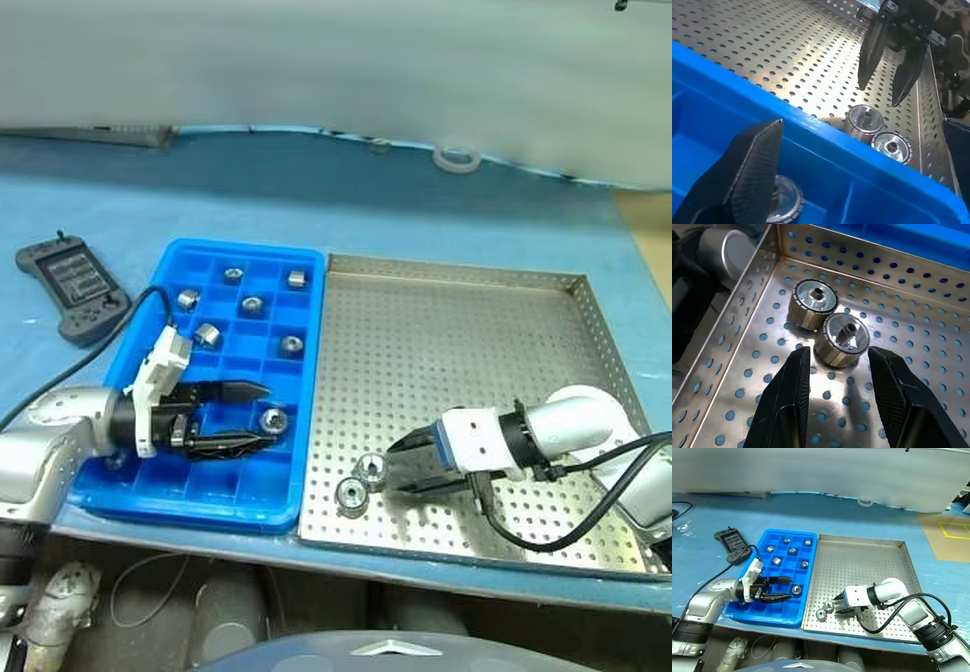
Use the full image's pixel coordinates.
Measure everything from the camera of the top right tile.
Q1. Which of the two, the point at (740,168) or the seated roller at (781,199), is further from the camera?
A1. the seated roller at (781,199)

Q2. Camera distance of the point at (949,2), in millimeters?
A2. 194 mm

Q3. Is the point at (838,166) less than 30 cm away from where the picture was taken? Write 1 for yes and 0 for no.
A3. 1

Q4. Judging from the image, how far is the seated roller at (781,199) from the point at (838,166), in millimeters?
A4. 36 mm

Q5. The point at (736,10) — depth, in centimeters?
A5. 34.9 cm

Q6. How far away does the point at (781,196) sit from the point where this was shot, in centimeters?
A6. 14.0 cm

